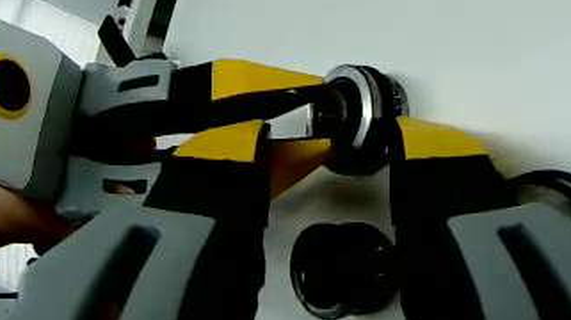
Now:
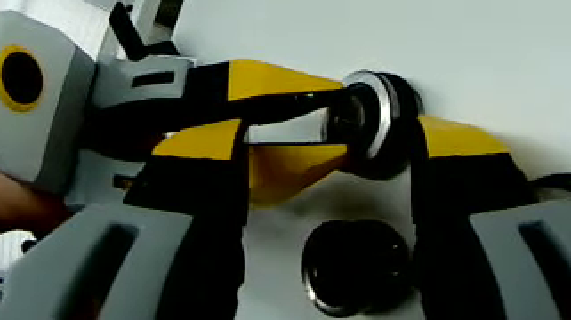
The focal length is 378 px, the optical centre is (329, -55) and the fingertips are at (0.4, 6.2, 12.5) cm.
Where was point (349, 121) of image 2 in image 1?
[332, 116]
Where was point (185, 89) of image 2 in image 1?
[170, 91]
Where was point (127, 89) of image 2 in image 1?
[114, 94]
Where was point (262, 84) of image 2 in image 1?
[244, 82]
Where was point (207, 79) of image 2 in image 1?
[190, 79]
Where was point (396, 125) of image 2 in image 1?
[376, 123]
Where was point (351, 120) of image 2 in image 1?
[334, 114]
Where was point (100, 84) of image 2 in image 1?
[87, 90]
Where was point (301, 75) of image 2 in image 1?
[283, 72]
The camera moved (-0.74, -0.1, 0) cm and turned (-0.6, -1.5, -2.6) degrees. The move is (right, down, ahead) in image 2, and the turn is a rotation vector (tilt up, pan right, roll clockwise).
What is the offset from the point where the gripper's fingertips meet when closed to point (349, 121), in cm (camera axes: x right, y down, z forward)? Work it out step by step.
Same point in image 1: (332, 116)
Lens distortion: too large to triangulate
Depth: about 13.1 cm
Right of the camera: about 0.8 cm
Down from the camera: about 6.6 cm
Offset = (right, down, depth) - fingertips = (0.8, 6.6, 13.1) - (0.4, 6.2, 12.5) = (0.4, 0.4, 0.6) cm
Between the fingers? maybe
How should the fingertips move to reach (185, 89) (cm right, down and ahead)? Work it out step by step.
Same point in image 1: (170, 91)
Lens distortion: too large to triangulate
Depth: about 14.9 cm
Right of the camera: about -6.3 cm
Down from the camera: about 6.4 cm
Offset = (right, down, depth) - fingertips = (-6.3, 6.4, 14.9) - (0.4, 6.2, 12.5) = (-6.7, 0.2, 2.4) cm
Between the fingers? no
